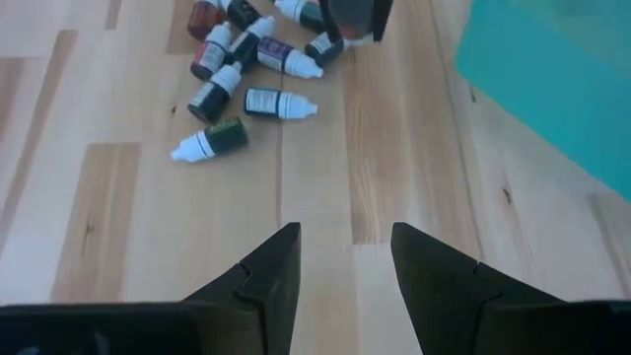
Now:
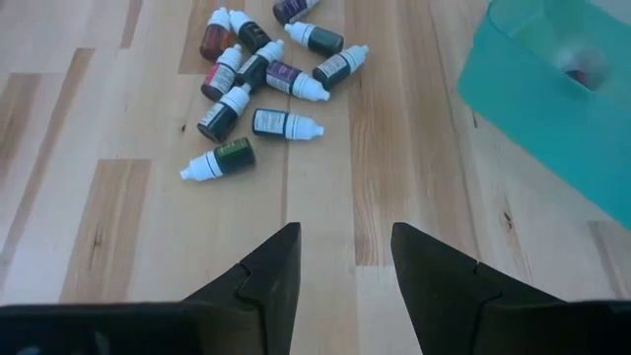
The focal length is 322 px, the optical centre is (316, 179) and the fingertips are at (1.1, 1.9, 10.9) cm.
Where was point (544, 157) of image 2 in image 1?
[544, 130]
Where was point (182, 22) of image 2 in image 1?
[169, 1]
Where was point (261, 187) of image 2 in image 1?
[255, 167]
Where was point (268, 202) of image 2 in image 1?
[262, 183]
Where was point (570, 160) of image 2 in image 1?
[570, 132]
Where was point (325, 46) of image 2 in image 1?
[317, 22]
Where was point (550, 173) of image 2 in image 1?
[550, 146]
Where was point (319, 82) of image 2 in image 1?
[312, 58]
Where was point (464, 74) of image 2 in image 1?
[462, 46]
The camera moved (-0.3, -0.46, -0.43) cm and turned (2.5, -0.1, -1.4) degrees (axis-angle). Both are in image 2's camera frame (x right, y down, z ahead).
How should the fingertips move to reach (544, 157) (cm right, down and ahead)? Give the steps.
Same point in image 1: (544, 130)
Lens distortion: small
With the camera's turn undone = (544, 130) rotated by (-2.5, 0.1, 1.4) degrees = (545, 150)
Shift in y = 150 - 157 = -7 px, too small to triangulate
Depth by eye ≈ 21.9 cm
Right of the camera ≈ 15.8 cm
Down from the camera ≈ -1.5 cm
Offset = (right, down, depth) - fingertips = (15.8, -1.5, 21.9) - (1.1, 1.9, 10.9) = (14.7, -3.4, 11.0) cm
Is that point where the fingertips would close? no
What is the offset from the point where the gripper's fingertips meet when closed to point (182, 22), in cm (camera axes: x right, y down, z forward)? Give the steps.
Same point in image 1: (169, 1)
Lens distortion: small
With the camera's turn undone = (169, 1) rotated by (-2.5, 0.1, 1.4) degrees = (177, 16)
Shift in y = 16 - 22 = -6 px, too small to triangulate
Depth by eye ≈ 27.1 cm
Right of the camera ≈ -11.4 cm
Down from the camera ≈ -13.4 cm
Offset = (right, down, depth) - fingertips = (-11.4, -13.4, 27.1) - (1.1, 1.9, 10.9) = (-12.5, -15.3, 16.2) cm
Is that point where the fingertips would close? no
